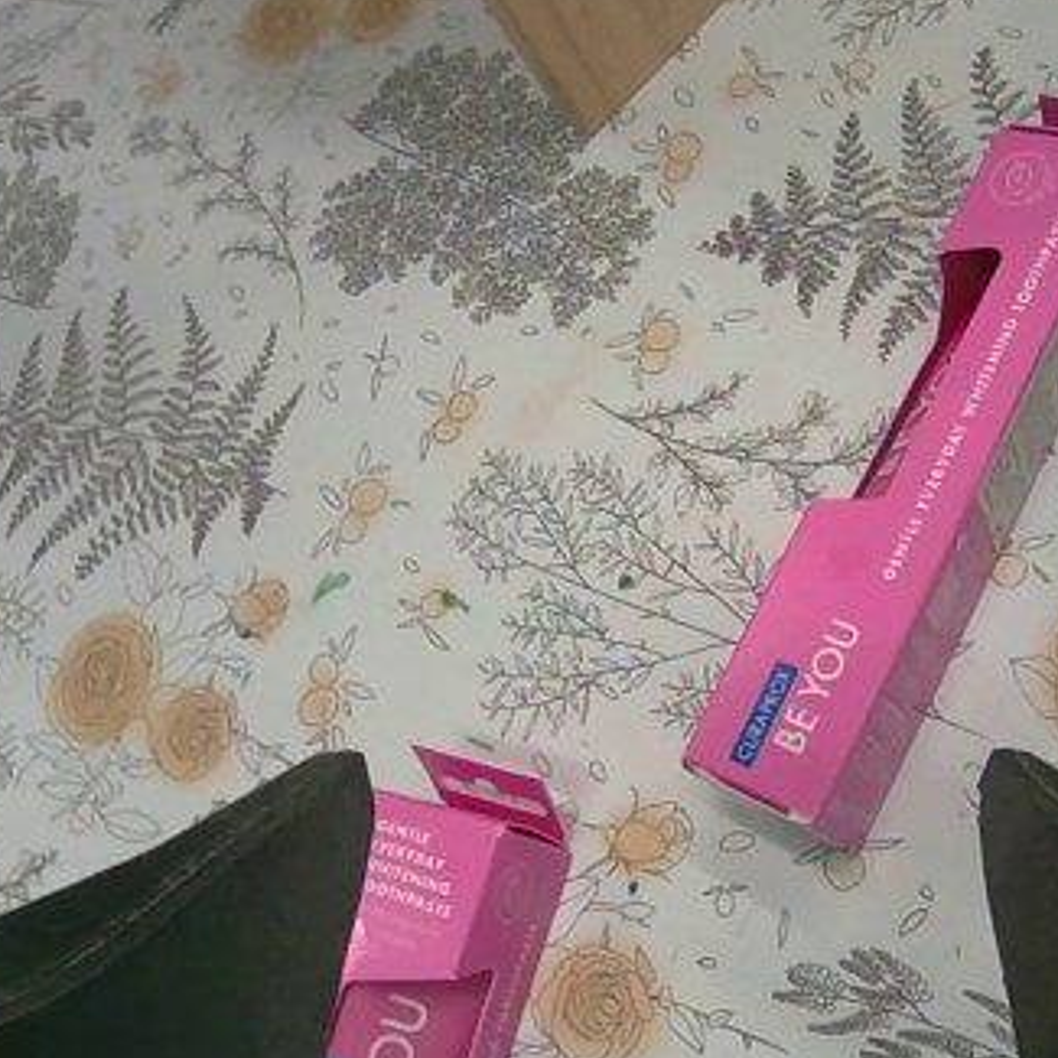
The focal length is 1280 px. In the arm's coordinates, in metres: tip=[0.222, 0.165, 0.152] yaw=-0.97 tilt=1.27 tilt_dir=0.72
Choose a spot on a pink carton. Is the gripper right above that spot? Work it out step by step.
Pink carton: at (835, 668)
Where the gripper would land: (916, 931)
Error right in the image: about -0.005 m
Error up in the image: about 0.047 m
Image right, in the arm's axes = (cos(yaw), sin(yaw)) = (cos(-0.97), sin(-0.97)) = (0.565, -0.825)
Image up, in the arm's axes = (-sin(yaw), cos(yaw)) = (0.825, 0.565)
Move = error right * image right + error up * image up = -0.005 * (0.565, -0.825) + 0.047 * (0.825, 0.565) = (0.036, 0.031) m
Goal = tip + move = (0.222, 0.165) + (0.036, 0.031) = (0.258, 0.196) m
Length of the move = sqrt(0.036^2 + 0.031^2) = 0.048 m
Lined up (within 0.02 m)? 0.048 >= 0.02, so no
